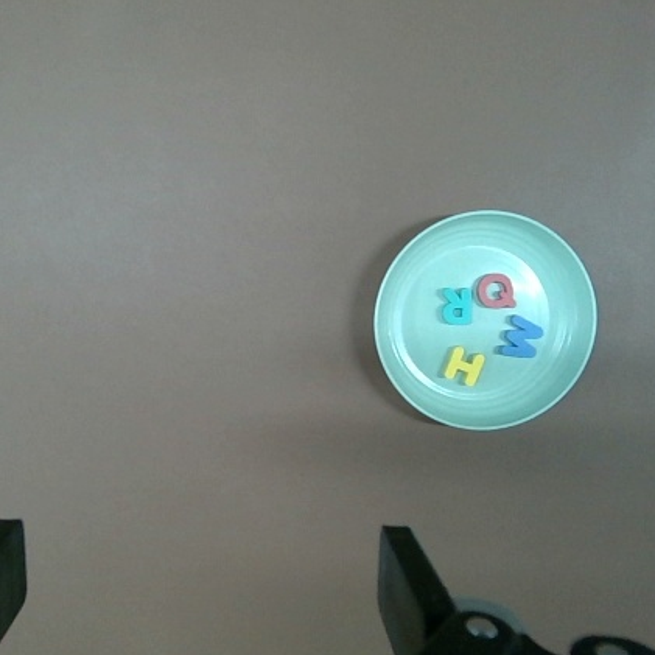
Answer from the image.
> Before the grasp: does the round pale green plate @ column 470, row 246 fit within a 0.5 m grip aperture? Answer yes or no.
Yes
